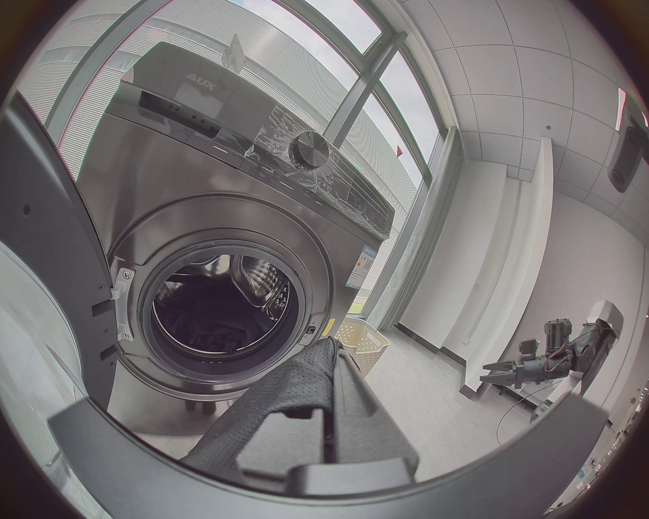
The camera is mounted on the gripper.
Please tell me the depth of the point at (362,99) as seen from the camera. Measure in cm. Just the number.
92.5

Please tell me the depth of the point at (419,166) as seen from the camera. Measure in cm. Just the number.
172.3

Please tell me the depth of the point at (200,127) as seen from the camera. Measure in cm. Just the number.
15.6

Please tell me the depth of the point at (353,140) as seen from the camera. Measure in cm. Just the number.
111.9

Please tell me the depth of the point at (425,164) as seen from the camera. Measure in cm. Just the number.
175.0

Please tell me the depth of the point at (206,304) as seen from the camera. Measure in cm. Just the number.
43.9

